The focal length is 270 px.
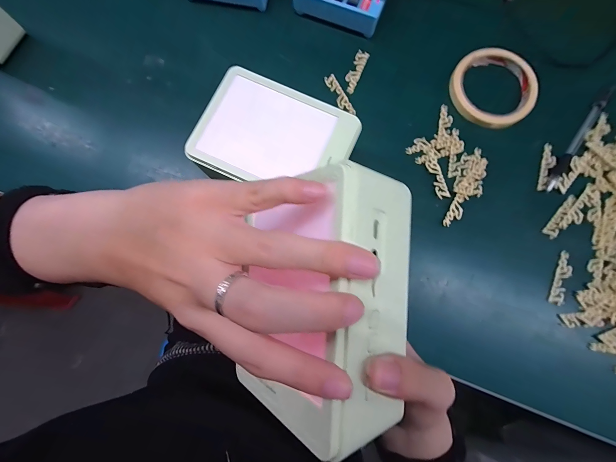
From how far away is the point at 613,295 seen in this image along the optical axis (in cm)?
27.6

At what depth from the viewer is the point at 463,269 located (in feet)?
0.93

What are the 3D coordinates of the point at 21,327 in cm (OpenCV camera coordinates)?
(-105.6, 35.5, 100.6)

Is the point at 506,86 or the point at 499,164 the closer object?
the point at 499,164

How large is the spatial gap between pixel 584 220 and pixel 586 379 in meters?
0.16

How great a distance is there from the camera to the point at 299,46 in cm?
33.2

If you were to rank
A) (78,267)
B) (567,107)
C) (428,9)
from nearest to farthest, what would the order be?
(78,267) → (567,107) → (428,9)

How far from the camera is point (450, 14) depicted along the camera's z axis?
36.5 centimetres

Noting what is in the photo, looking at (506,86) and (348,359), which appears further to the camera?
(506,86)

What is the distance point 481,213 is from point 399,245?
20.1cm

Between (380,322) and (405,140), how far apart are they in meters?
0.24

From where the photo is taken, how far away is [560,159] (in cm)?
30.1

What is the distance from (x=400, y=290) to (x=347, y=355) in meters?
0.05

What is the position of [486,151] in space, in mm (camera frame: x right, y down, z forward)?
(200, -89, 305)

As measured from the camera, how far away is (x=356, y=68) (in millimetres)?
322

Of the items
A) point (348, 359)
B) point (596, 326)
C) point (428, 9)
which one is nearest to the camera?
point (348, 359)

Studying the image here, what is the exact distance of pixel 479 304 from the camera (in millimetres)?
281

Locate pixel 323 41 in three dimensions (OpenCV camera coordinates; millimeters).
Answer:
(19, -230, 332)

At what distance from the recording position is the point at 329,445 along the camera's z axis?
118 millimetres

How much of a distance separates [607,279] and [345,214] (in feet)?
1.10

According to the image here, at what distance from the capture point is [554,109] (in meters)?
0.31

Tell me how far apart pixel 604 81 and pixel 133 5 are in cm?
148.3

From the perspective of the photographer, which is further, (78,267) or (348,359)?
(78,267)
